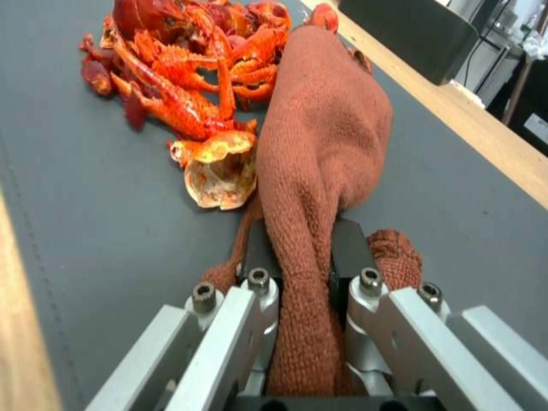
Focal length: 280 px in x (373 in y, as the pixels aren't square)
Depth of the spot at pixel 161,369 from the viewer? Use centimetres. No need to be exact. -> ~7 centimetres
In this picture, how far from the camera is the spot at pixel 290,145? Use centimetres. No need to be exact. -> ~11 centimetres
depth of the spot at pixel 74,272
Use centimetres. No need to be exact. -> ~11 centimetres
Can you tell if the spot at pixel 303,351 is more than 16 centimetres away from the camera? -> no
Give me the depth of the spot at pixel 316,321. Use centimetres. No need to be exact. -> ~9 centimetres
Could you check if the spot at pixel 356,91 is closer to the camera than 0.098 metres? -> no
